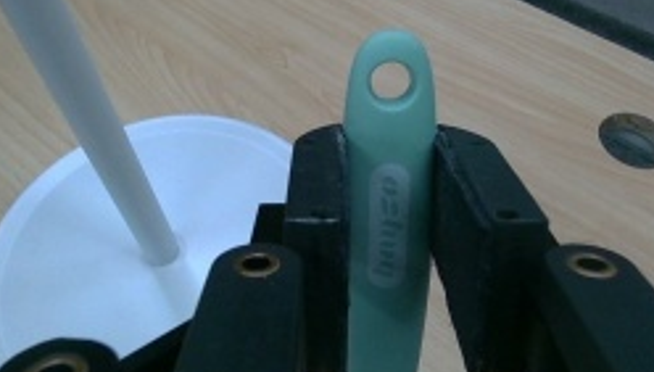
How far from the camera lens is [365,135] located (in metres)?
0.101

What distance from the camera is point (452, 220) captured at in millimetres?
91

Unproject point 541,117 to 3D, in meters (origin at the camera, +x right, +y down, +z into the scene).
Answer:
(0.153, -0.049, 0.402)

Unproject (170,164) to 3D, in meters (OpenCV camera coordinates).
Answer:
(-0.100, -0.014, 0.370)

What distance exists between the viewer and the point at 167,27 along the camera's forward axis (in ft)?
1.520

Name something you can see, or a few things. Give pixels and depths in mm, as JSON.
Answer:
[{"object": "pole", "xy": [30, 19], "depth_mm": 184}, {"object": "handle", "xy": [386, 217], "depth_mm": 108}]

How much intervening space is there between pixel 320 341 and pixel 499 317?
2.5 centimetres

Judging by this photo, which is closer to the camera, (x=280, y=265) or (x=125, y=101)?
(x=280, y=265)

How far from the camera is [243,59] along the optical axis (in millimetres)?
440

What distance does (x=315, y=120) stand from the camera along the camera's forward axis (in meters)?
0.405

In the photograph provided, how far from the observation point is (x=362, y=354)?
131 millimetres

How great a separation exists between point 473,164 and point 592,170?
1.063ft

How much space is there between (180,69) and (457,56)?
214 millimetres

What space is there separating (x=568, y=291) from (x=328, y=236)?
0.099 feet

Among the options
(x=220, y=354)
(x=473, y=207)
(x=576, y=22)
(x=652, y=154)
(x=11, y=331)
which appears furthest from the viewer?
(x=576, y=22)

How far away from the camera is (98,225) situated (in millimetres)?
347

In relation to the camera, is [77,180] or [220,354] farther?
[77,180]

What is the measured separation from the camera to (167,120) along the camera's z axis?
15.41 inches
